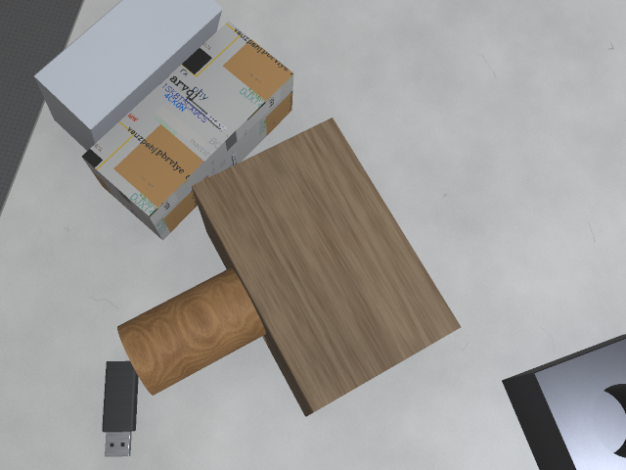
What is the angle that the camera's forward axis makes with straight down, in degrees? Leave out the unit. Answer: 17
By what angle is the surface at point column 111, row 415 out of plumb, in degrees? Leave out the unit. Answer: 90
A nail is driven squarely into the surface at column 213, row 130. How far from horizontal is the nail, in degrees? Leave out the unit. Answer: 90
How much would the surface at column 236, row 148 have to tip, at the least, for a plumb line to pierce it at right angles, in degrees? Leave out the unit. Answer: 90
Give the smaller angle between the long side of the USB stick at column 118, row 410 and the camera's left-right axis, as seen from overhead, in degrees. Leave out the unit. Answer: 89
